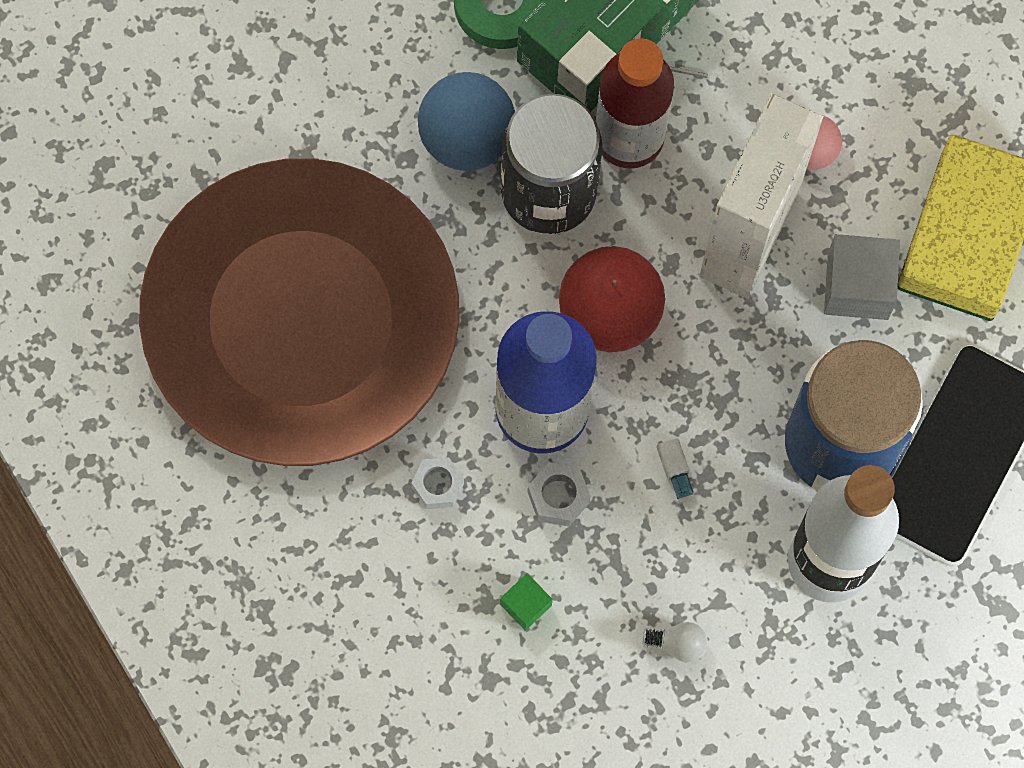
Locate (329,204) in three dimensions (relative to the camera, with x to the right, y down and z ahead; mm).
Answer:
(-131, -129, 2283)

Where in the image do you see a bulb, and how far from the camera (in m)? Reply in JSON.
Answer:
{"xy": [679, 641], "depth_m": 2.191}

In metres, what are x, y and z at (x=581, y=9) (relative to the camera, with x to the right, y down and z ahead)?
(0.049, -0.266, 2.257)

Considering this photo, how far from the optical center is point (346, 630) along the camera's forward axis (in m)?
2.22

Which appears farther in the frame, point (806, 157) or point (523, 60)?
point (523, 60)

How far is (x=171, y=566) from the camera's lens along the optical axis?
7.304 ft

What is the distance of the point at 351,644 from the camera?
2214mm

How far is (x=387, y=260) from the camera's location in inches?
89.64

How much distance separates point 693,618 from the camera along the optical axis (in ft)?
7.29

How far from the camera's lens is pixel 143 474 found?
2.24 metres

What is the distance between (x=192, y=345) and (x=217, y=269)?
0.06 m

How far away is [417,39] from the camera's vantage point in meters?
2.33

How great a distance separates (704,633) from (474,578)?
16.6 centimetres

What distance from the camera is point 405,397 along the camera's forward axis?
2241 millimetres

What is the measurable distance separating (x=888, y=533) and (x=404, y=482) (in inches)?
14.24

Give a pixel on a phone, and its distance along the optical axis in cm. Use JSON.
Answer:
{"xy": [960, 455], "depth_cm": 224.6}

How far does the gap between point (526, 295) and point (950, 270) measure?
11.88 inches
